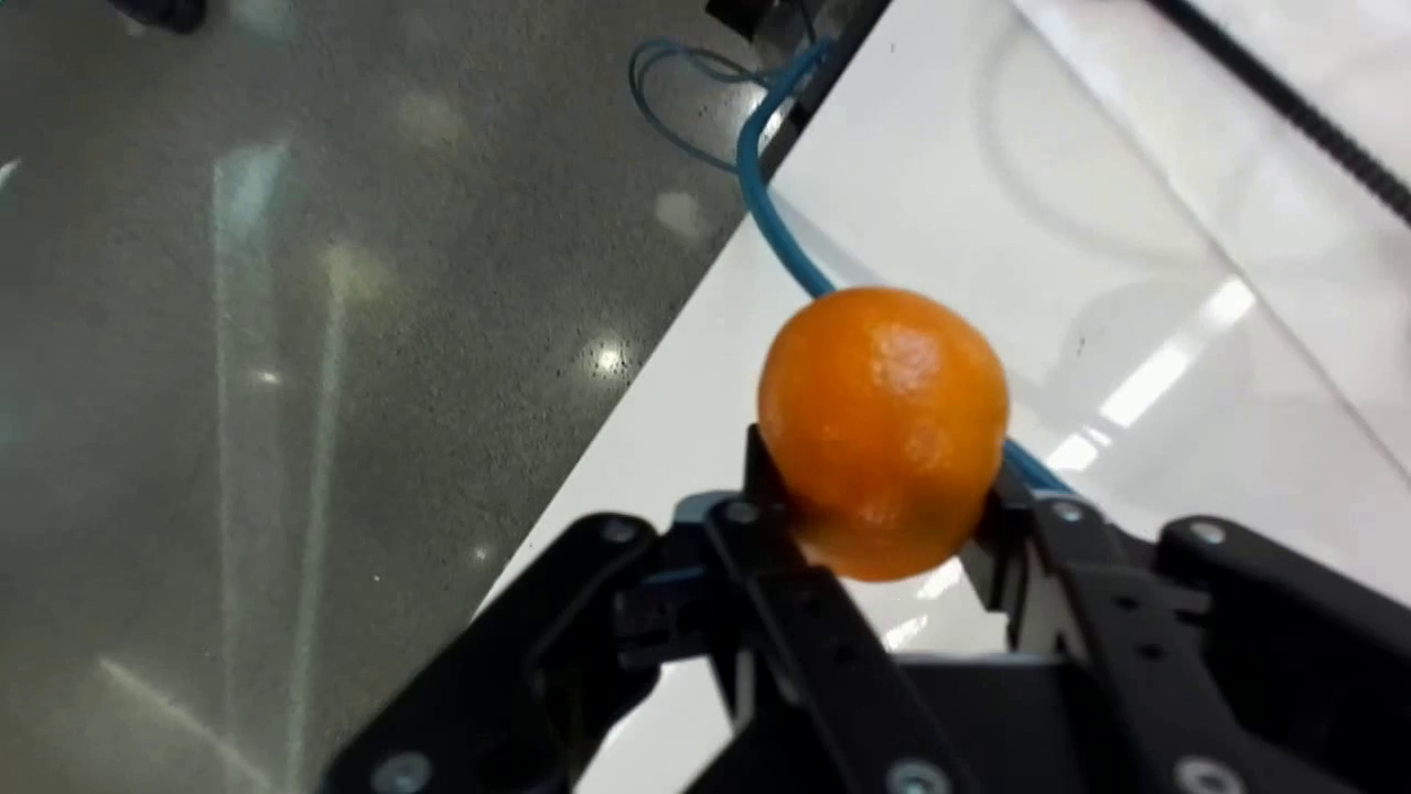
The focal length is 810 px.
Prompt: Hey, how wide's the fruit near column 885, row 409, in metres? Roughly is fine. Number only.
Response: 0.04

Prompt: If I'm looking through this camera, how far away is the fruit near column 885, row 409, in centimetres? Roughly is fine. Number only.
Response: 14

